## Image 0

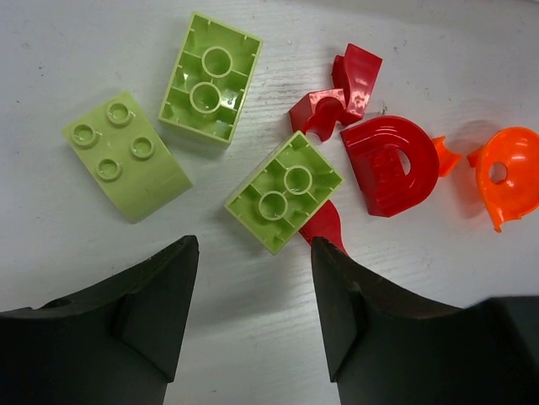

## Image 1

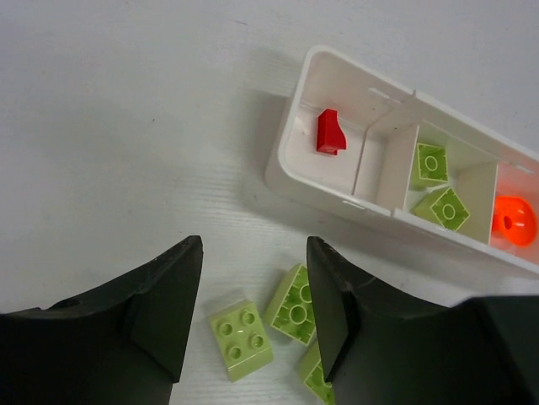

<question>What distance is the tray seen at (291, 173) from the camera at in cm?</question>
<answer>19.9 centimeters.</answer>
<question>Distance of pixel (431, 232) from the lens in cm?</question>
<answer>22.2 centimeters.</answer>
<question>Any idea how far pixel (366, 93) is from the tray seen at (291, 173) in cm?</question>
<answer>10.3 centimeters.</answer>
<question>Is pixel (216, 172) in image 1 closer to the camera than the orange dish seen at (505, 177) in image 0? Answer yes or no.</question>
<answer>No.</answer>
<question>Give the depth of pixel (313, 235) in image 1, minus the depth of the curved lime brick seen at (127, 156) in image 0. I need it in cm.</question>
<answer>12.8 centimeters.</answer>
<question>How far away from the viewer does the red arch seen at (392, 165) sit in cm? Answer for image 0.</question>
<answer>16.0 centimeters.</answer>
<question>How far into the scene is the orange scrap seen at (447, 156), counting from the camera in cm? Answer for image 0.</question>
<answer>18.1 centimeters.</answer>
